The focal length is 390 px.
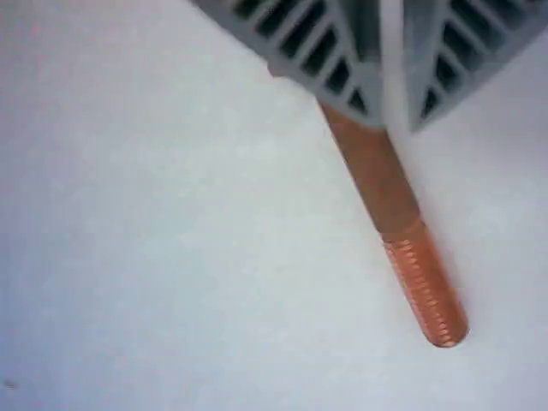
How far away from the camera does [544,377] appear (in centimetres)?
15.8

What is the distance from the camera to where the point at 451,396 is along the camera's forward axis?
15.8 cm

